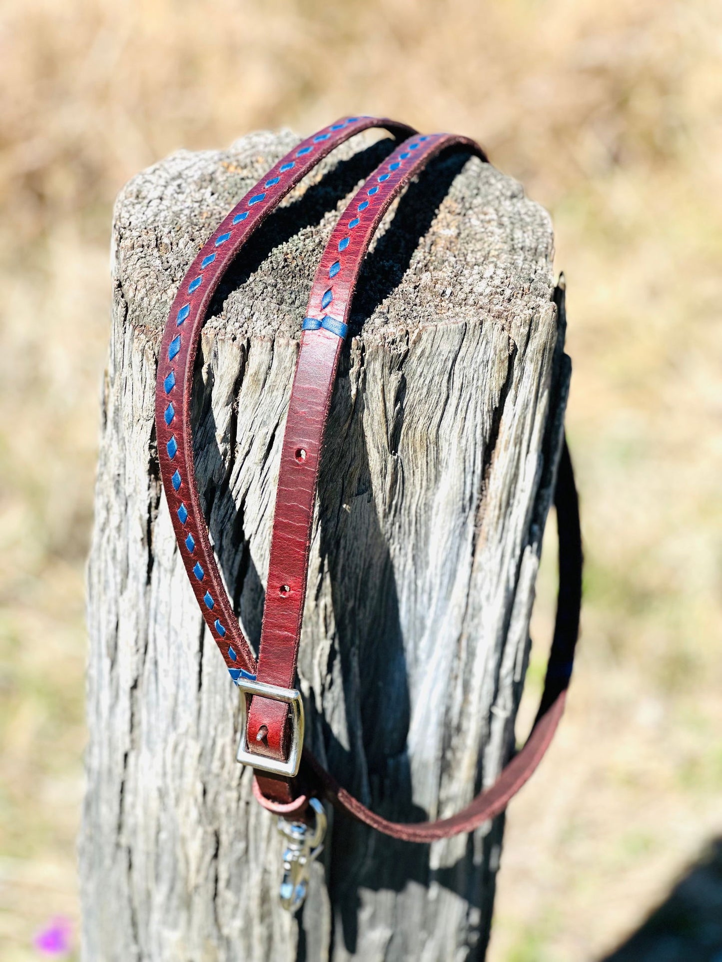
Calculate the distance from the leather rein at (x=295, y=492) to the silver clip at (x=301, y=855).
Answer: About 20.5 cm.
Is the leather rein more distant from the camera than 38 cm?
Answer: Yes.
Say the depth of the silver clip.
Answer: The silver clip sits about 70.7 cm away.
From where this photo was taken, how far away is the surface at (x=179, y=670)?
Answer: 72.1 cm.
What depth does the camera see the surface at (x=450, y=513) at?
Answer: Approximately 69.6 cm.
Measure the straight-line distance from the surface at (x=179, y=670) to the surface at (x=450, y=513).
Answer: Estimated: 16.3 cm.
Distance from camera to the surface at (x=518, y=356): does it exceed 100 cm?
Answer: No.
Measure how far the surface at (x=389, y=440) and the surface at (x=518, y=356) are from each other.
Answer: Roughly 7.4 cm.
